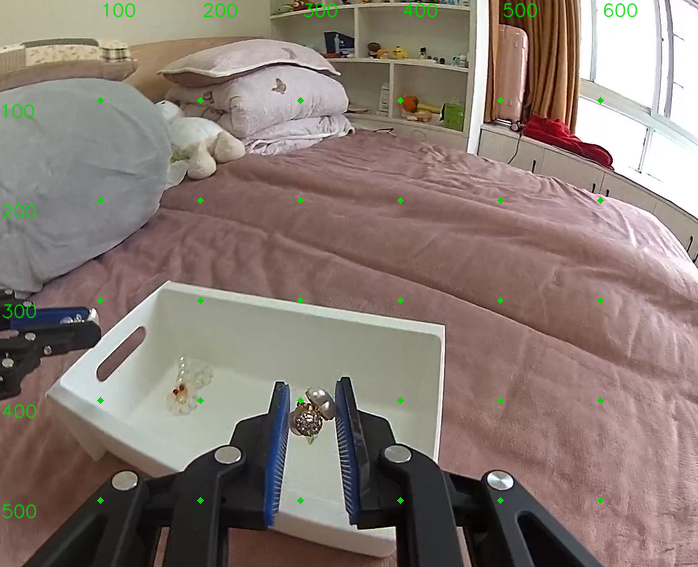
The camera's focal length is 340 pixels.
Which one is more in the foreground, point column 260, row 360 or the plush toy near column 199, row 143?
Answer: Point column 260, row 360
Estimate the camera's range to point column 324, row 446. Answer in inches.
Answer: ~11.0 inches
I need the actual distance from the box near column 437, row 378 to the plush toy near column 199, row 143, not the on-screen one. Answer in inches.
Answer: ~36.9 inches
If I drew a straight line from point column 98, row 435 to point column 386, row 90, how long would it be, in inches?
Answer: ~66.1 inches
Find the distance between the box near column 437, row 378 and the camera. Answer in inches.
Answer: ~9.0 inches
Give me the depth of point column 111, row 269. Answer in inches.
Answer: ~20.1 inches
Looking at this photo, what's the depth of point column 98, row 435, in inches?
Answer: ~8.2 inches
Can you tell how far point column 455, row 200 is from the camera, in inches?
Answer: ~26.2 inches
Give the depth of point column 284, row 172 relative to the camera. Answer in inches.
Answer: ~31.1 inches
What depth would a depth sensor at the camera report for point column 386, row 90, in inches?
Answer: ~56.6 inches
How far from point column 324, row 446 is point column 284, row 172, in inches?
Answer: ~26.7 inches
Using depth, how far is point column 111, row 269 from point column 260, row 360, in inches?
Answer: ~16.1 inches
